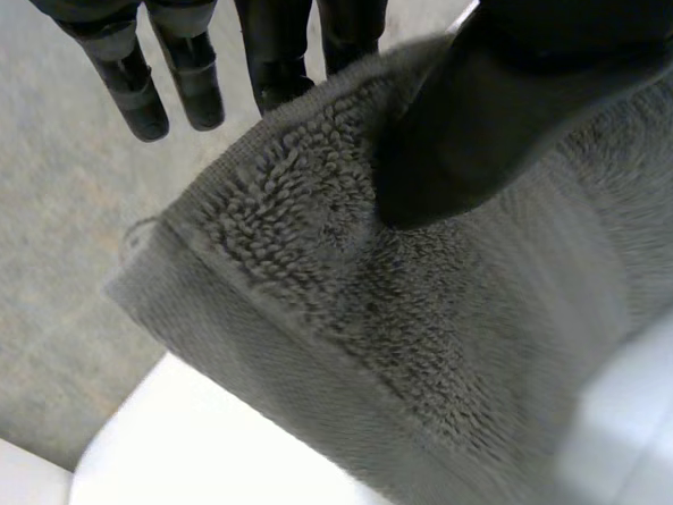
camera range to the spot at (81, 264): 0.550 metres
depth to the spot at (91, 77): 0.529 metres
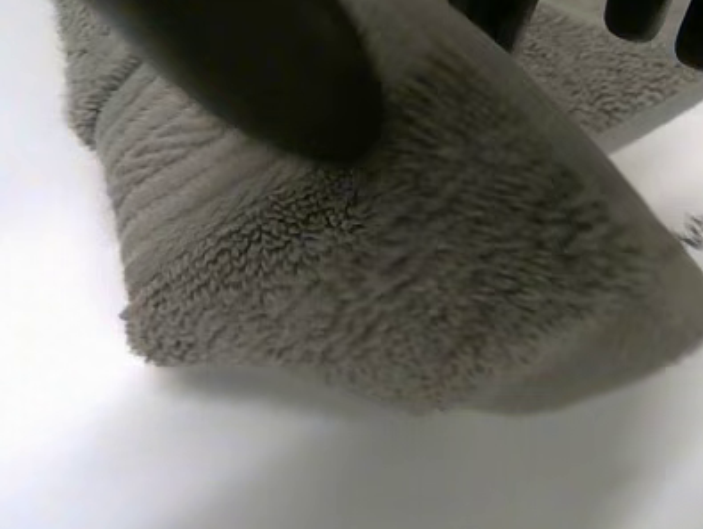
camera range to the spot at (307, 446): 0.235 metres
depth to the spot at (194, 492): 0.228 metres
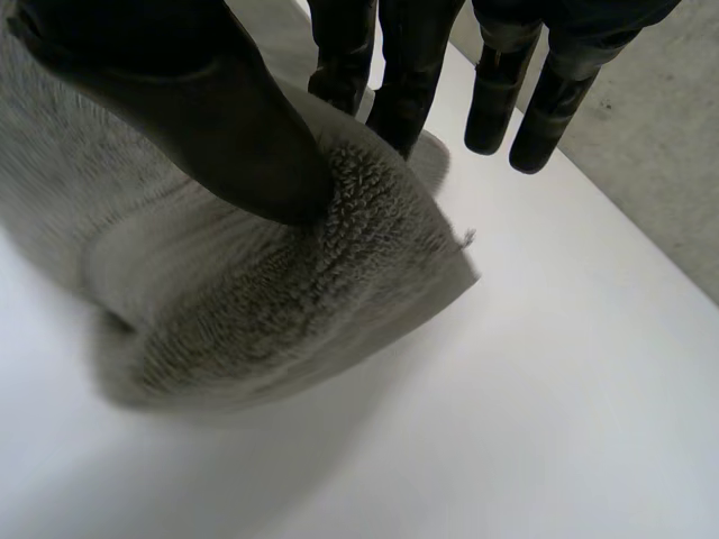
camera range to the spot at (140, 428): 0.254 metres
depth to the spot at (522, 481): 0.326 metres
